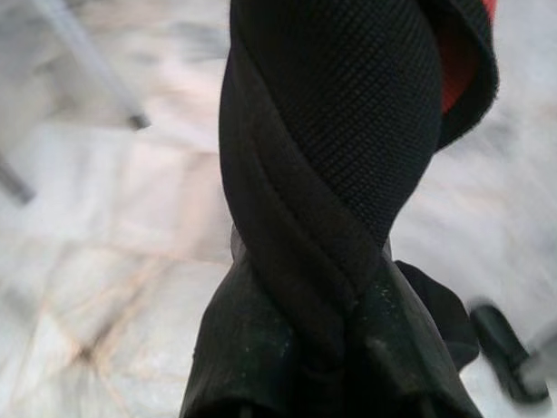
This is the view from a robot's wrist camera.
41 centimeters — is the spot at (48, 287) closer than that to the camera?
no

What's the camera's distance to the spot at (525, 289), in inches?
Its depth is about 27.2 inches.

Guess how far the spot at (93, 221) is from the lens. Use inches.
31.8 inches from the camera.

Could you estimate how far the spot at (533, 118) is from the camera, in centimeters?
About 84.0 centimeters from the camera.

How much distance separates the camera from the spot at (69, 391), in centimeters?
Close to 71.6 centimeters.

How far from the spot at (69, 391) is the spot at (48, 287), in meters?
That's roughly 0.218 meters.

